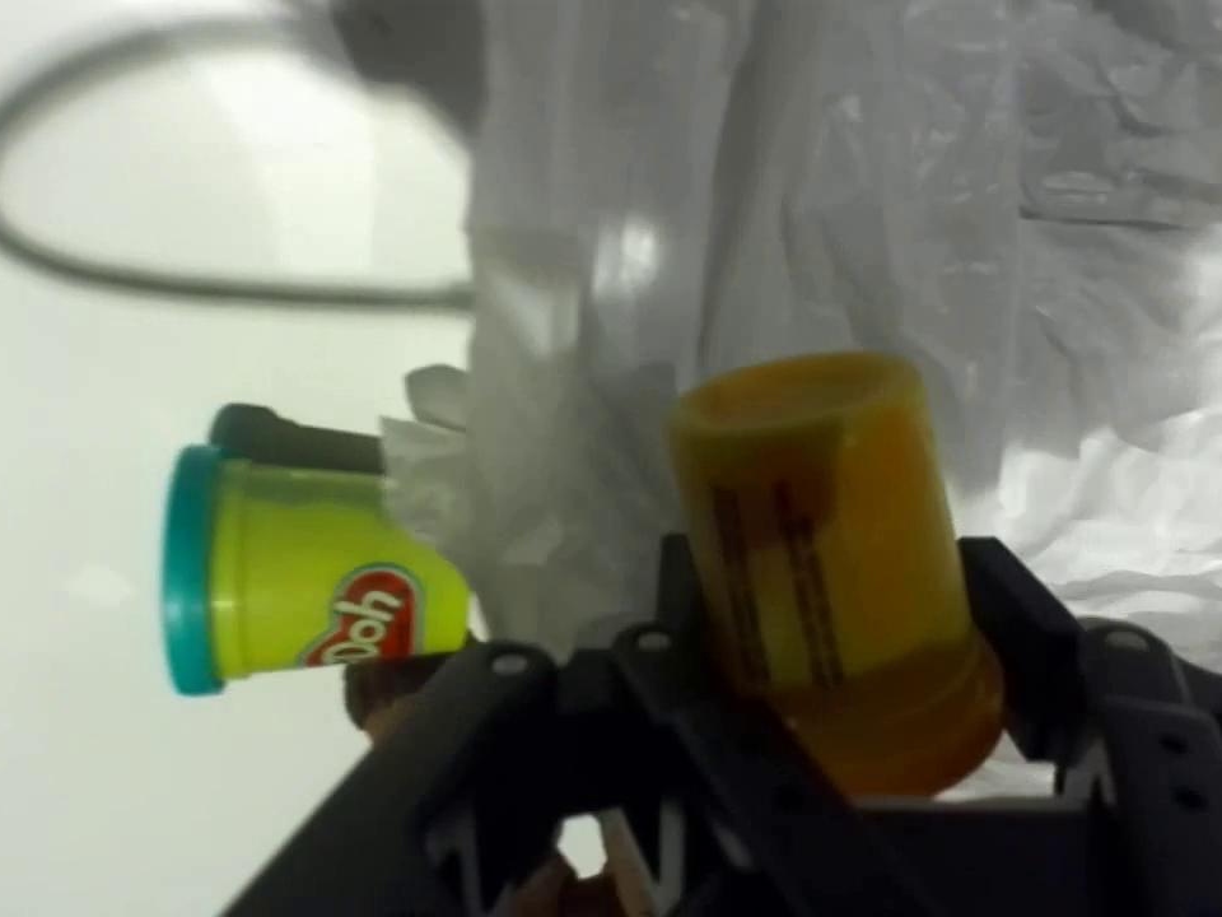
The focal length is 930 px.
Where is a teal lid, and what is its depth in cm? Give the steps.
Pixel: (186, 539)
Opposite edges: (191, 446), (191, 694)
Size in pixels = 694 - 446 = 248 px
Physical size ~ 4.7 cm
Depth = focal length * physical size / size in pixels = 930 * 4.7 / 248 = 17.6 cm
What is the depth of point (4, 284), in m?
0.185
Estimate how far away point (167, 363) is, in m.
0.198
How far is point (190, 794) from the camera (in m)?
0.268
